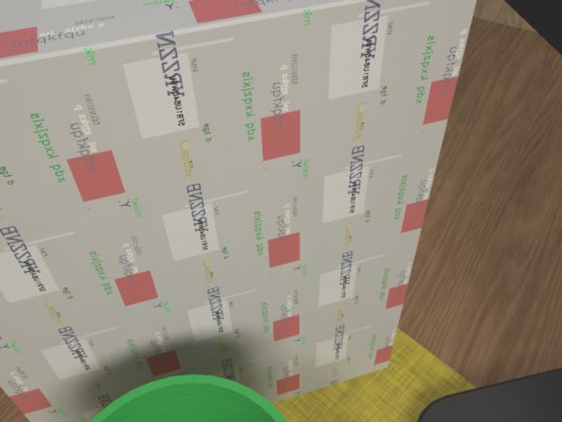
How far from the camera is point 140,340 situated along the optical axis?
0.213 metres

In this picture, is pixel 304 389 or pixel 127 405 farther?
pixel 304 389

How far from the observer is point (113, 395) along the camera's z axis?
0.768ft

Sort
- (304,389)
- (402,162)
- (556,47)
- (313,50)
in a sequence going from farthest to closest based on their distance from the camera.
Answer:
(304,389)
(556,47)
(402,162)
(313,50)

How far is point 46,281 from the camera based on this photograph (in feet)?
0.575

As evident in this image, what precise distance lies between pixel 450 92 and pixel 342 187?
4.4 centimetres

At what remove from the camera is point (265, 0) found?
0.140m

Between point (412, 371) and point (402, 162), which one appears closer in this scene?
point (402, 162)

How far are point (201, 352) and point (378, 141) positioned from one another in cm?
11.5

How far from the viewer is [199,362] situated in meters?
0.237

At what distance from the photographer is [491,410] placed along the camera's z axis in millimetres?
272

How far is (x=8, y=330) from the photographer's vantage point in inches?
7.31

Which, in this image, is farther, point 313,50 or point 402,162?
point 402,162

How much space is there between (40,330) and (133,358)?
41mm

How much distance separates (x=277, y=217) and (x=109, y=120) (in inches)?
2.61

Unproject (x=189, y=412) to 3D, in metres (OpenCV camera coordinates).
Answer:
(-0.033, 0.073, 0.206)

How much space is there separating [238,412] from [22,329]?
7.8cm

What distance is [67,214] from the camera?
159 mm

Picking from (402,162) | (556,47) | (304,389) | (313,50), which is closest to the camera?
(313,50)

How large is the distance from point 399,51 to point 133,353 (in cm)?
14.6

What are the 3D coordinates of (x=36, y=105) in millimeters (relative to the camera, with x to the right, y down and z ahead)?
(-57, -25, 133)

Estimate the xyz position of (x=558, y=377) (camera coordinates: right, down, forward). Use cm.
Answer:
(13.8, 8.3, 28.2)

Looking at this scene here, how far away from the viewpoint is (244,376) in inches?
10.13
